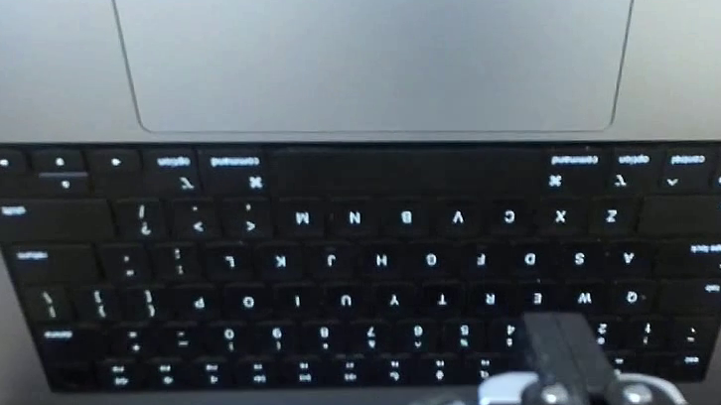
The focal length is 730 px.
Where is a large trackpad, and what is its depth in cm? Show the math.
Location: (322, 26)
Edge pixels: (121, 28), (626, 28)
Span in pixels = 626 - 121 = 505 px
Physical span: about 15.8 cm
Distance from the camera = focal length * physical span / span in pixels = 730 * 15.8 / 505 = 22.8 cm
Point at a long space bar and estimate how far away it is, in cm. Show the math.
Location: (314, 170)
Edge pixels: (271, 171), (541, 171)
Span in pixels = 541 - 271 = 270 px
Physical span: about 9.5 cm
Distance from the camera = focal length * physical span / span in pixels = 730 * 9.5 / 270 = 25.7 cm
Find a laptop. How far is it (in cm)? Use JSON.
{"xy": [260, 150], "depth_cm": 25.0}
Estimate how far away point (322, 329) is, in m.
0.294
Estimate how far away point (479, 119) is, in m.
0.247
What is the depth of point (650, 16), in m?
0.230
